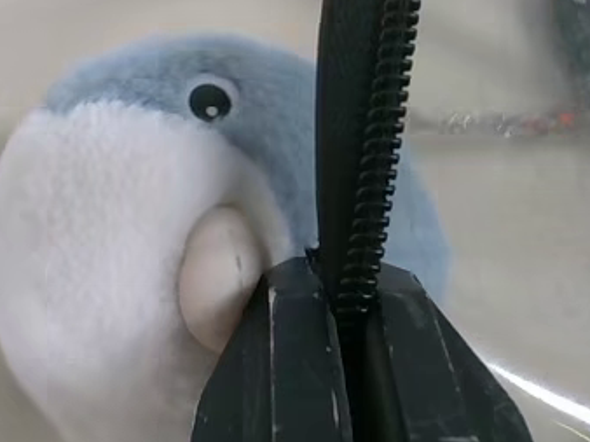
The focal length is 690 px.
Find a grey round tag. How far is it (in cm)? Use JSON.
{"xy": [131, 299], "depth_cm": 9.3}
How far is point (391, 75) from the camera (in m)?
0.073
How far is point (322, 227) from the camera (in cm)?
8.1
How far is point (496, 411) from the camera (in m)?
0.065
